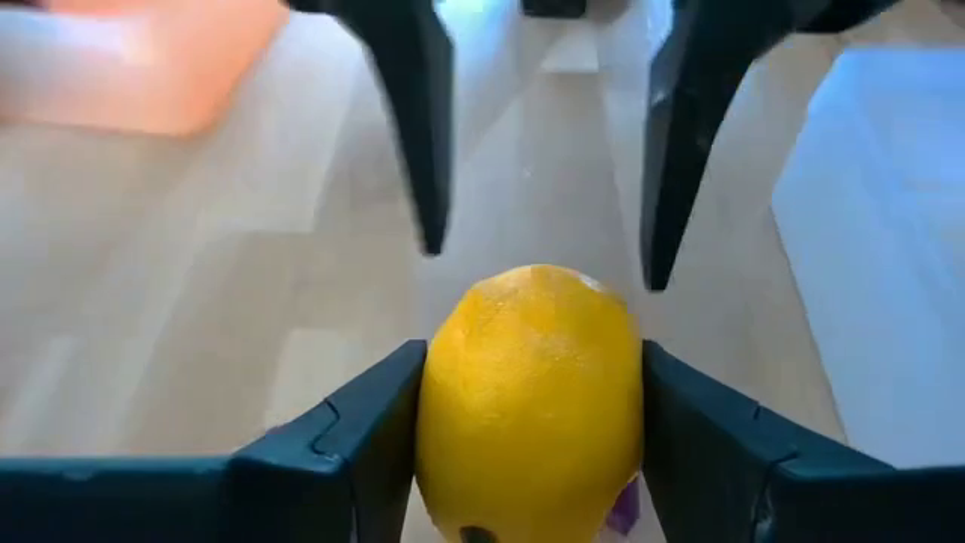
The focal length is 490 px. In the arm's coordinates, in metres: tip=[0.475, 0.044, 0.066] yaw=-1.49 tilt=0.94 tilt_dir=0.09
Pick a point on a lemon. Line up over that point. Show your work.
Lemon: at (526, 395)
Going straight down, the gripper lands at: (532, 361)
Gap right in the picture ~ -0.003 m
Gap up in the picture ~ -0.018 m
Picture right, in the arm's axes = (cos(yaw), sin(yaw)) = (cos(-1.49), sin(-1.49)) = (0.081, -0.997)
Picture up, in the arm's axes = (-sin(yaw), cos(yaw)) = (0.997, 0.081)
Move = gap right * picture right + gap up * picture up = -0.003 * (0.081, -0.997) + (-0.018) * (0.997, 0.081) = (-0.018, 0.002) m
Goal = tip + move = (0.475, 0.044) + (-0.018, 0.002) = (0.457, 0.046) m
Length of the move = sqrt((-0.018)**2 + 0.002**2) = 0.018 m
Lined up before moving (within 0.02 m)? 0.018 < 0.02, so yes
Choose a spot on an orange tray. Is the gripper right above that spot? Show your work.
Orange tray: at (143, 68)
Going straight down, the gripper lands at: (532, 361)
Gap right in the picture ~ -0.168 m
Gap up in the picture ~ 0.158 m
Picture right, in the arm's axes = (cos(yaw), sin(yaw)) = (cos(-1.49), sin(-1.49)) = (0.081, -0.997)
Picture up, in the arm's axes = (-sin(yaw), cos(yaw)) = (0.997, 0.081)
Move = gap right * picture right + gap up * picture up = -0.168 * (0.081, -0.997) + 0.158 * (0.997, 0.081) = (0.144, 0.180) m
Goal = tip + move = (0.475, 0.044) + (0.144, 0.180) = (0.619, 0.224) m
Length of the move = sqrt(0.144**2 + 0.180**2) = 0.231 m
Lined up (within 0.02 m)? 0.231 >= 0.02, so no
